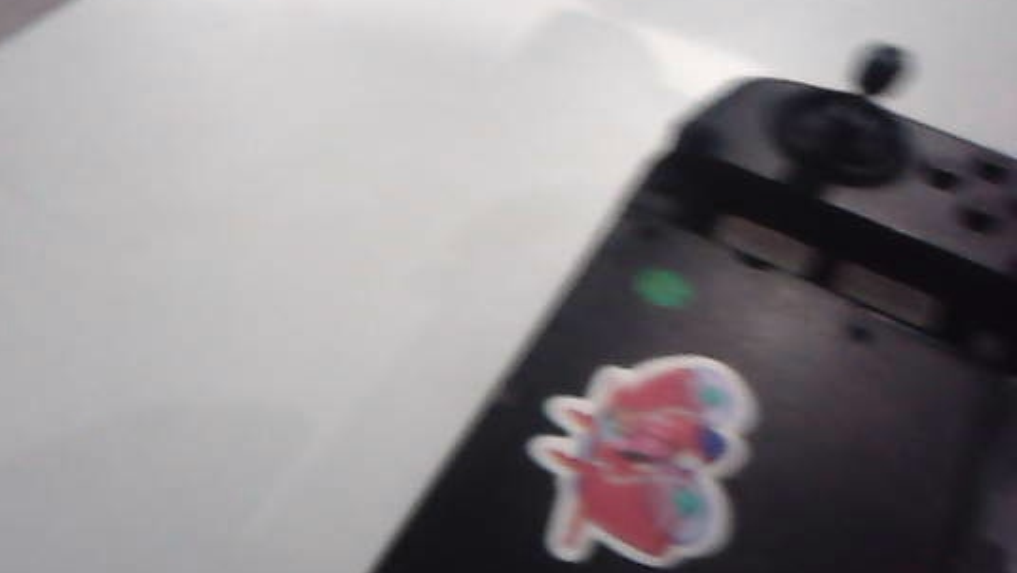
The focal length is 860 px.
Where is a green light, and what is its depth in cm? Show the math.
Location: (661, 287)
Opposite edges: (638, 275), (689, 301)
Apparent span = √((689 - 638)² + (301 - 275)²) = 57 px
True span ≈ 1.1 cm
Depth = focal length × true span / apparent span = 860 × 1.1 / 57 = 16.6 cm
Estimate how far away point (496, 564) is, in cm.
13.3
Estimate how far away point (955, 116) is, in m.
0.279
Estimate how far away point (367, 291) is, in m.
0.192
